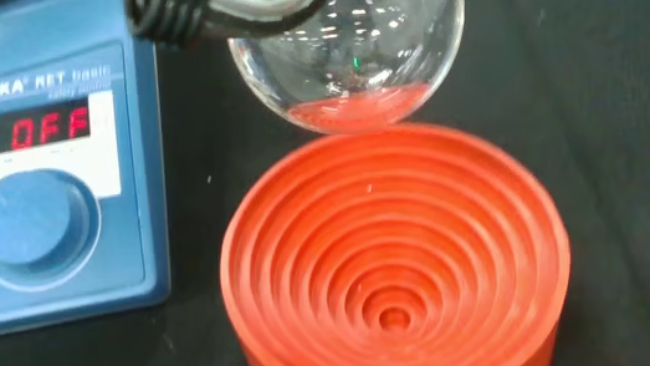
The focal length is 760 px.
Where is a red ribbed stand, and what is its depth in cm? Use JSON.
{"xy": [395, 305], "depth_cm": 23.5}
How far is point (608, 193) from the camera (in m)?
0.274
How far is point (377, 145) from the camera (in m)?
0.235
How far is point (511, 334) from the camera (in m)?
0.202
